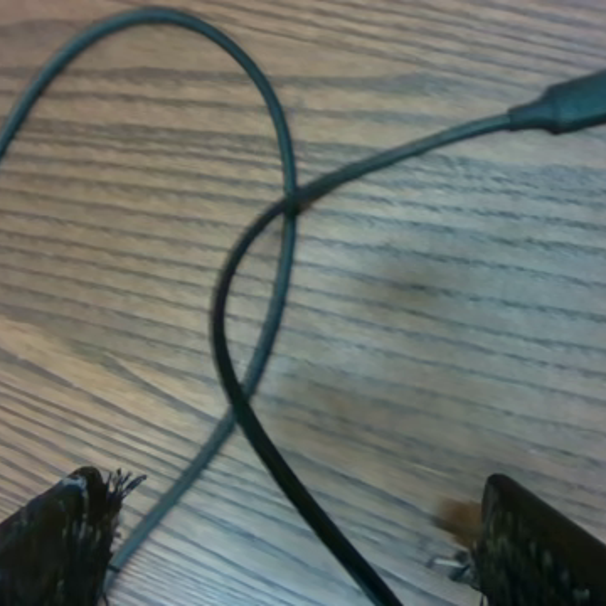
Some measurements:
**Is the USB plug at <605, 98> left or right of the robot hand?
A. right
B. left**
A

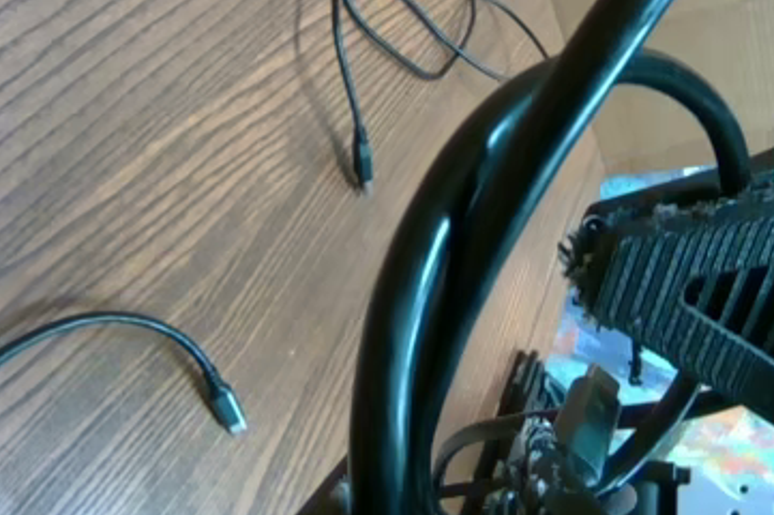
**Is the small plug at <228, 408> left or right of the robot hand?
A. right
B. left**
B

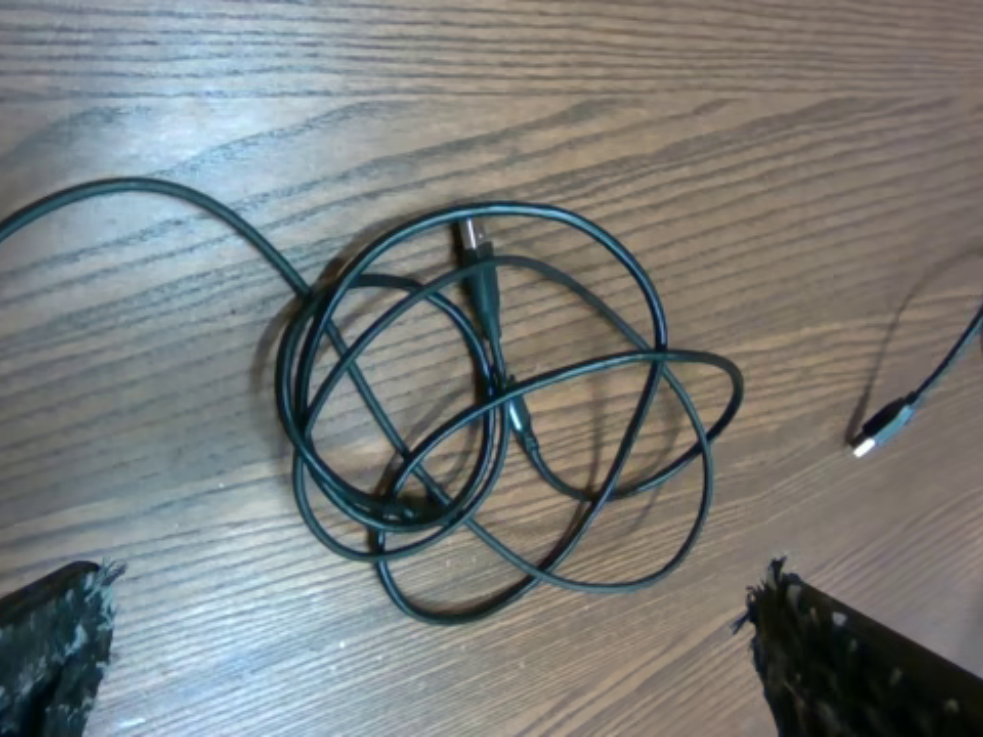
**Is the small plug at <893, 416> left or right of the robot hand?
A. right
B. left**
A

